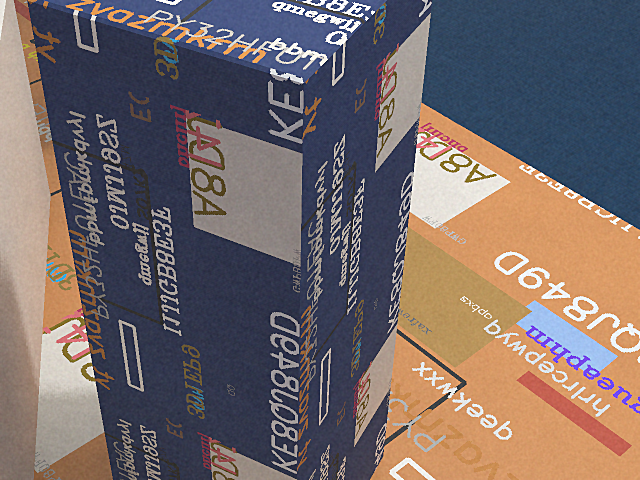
Input: Say the depth of pixel (17,120). I need it in centimeters.
Output: About 42.6 centimetres.
Input: Say the depth of pixel (517,7). I need it in centimeters.
Output: About 204.8 centimetres.
Input: Say the depth of pixel (423,359). I need it in centimeters.
Output: About 43.8 centimetres.
Input: Say the depth of pixel (172,221). I need it in centimeters.
Output: About 25.6 centimetres.
Input: Say the depth of pixel (255,455). I need it in centimeters.
Output: About 30.2 centimetres.
Input: Say the depth of pixel (121,24). I need it in centimeters.
Output: About 22.6 centimetres.
